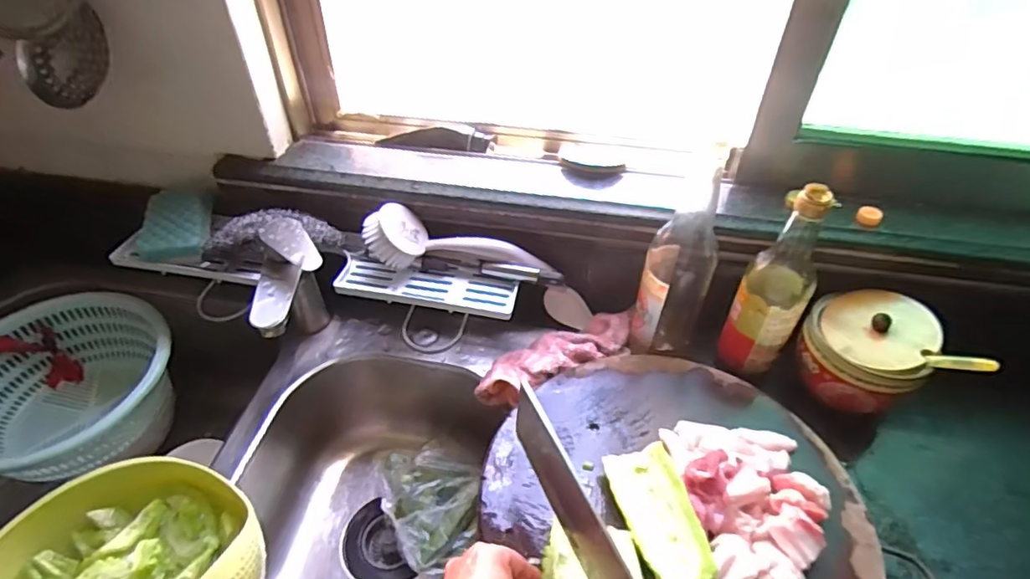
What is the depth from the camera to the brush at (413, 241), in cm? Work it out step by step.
Edges: (370, 214), (561, 282)
True size across the view ≈ 23.9 cm
Apparent size = sqrt((561 - 370)^2 + (282 - 214)^2) = 203 px
Focal length ≈ 560 px
Distance from the camera = focal length * true size / apparent size = 560 * 23.9 / 203 = 65.9 cm
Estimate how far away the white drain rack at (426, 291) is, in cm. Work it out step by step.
Edges: (340, 270), (517, 297)
True size across the view ≈ 21.1 cm
Apparent size = sqrt((517 - 340)^2 + (297 - 270)^2) = 179 px
Distance from the camera = focal length * true size / apparent size = 560 * 21.1 / 179 = 66.0 cm
